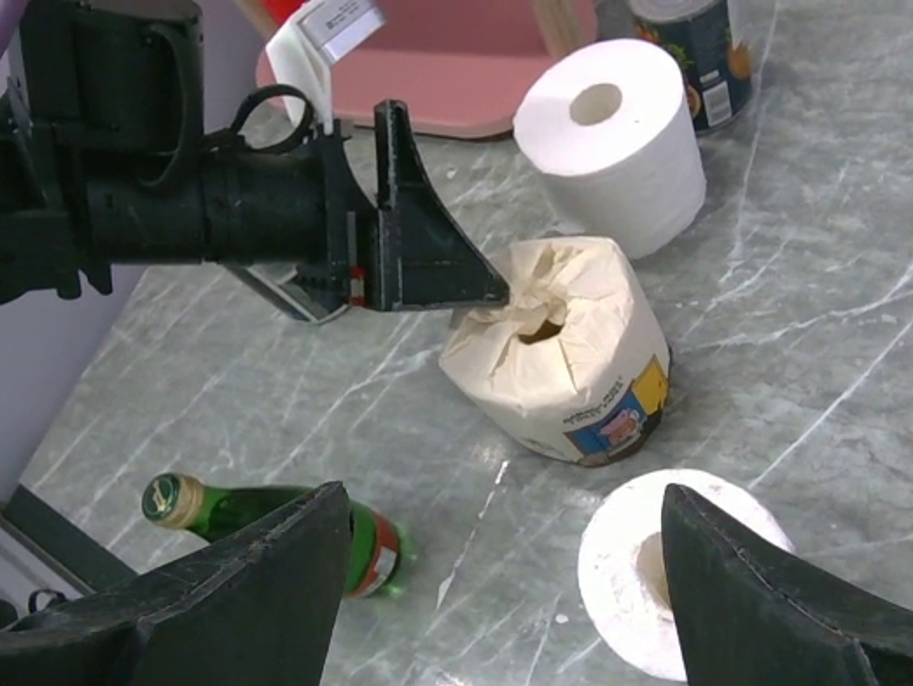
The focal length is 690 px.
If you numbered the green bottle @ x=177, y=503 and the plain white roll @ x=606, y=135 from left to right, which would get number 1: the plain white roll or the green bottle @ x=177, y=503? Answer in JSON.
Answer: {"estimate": "the green bottle"}
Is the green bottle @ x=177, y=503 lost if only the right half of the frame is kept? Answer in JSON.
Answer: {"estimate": "yes"}
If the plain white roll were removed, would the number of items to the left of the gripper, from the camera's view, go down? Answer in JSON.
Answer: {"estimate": "no"}
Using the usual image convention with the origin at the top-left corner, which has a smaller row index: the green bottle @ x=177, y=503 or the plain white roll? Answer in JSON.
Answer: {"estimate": "the plain white roll"}
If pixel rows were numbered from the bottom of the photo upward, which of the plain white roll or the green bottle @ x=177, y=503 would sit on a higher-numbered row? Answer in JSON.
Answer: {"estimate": "the plain white roll"}
